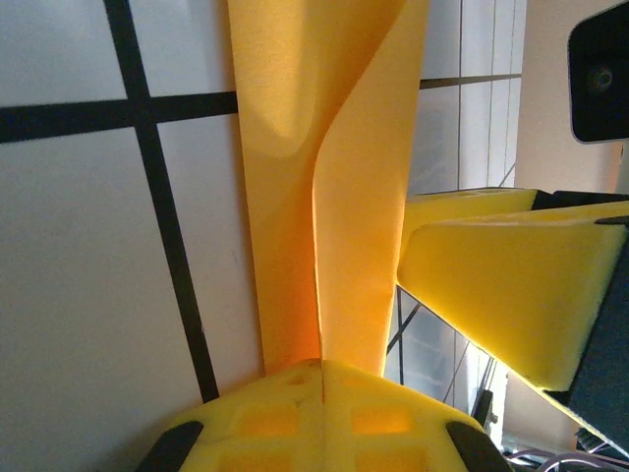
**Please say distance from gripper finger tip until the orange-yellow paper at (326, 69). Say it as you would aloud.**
Three inches

